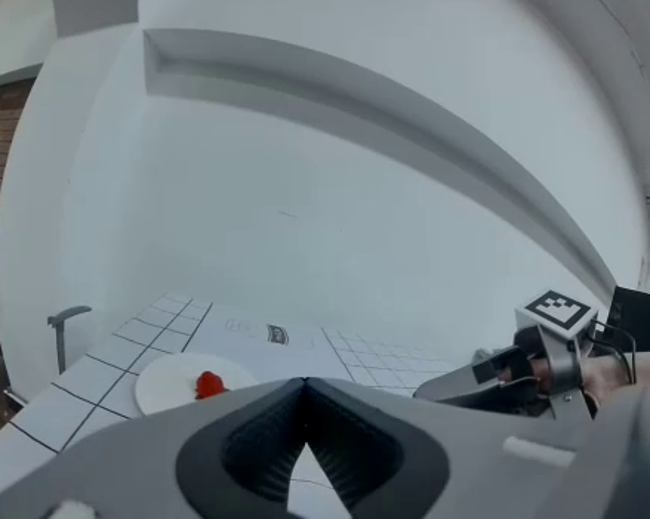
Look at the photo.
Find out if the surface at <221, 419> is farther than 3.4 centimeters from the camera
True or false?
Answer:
true
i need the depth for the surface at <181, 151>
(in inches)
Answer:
22 inches
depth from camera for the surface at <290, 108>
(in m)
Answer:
0.60 meters
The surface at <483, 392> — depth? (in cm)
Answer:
15 centimeters
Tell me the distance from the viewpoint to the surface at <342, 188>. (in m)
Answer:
0.66 meters
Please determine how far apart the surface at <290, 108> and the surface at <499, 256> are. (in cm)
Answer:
96 centimeters
